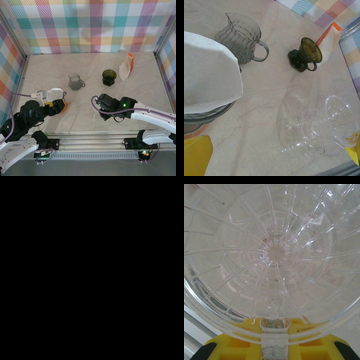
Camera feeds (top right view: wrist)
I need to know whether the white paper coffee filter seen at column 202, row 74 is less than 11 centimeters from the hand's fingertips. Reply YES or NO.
NO
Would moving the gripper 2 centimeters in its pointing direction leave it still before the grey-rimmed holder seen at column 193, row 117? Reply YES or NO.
YES
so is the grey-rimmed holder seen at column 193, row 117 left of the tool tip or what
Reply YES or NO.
YES
